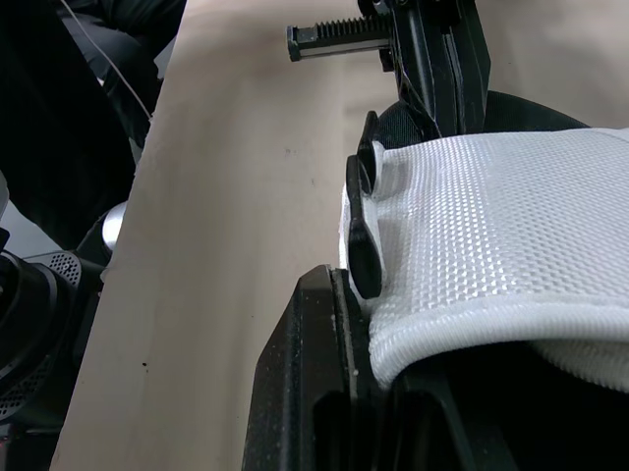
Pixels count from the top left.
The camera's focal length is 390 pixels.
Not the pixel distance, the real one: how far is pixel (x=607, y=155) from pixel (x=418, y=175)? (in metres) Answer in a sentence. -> It comes to 0.044 meters.
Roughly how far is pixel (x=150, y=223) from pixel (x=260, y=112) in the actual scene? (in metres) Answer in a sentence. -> It comes to 0.088 meters.
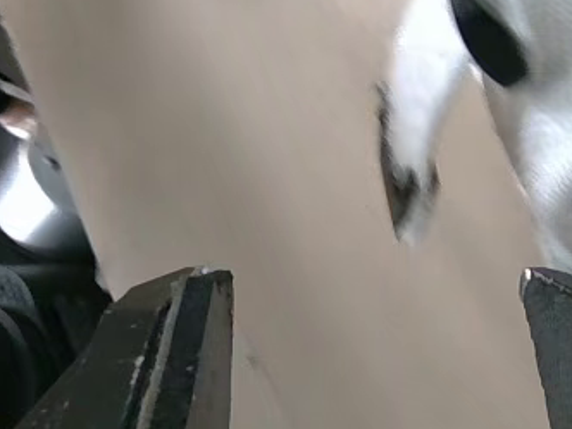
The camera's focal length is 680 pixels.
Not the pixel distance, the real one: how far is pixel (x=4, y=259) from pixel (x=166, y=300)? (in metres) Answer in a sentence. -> It comes to 0.374 meters.
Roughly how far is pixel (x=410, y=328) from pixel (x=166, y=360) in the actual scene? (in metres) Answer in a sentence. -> It comes to 0.086 meters.
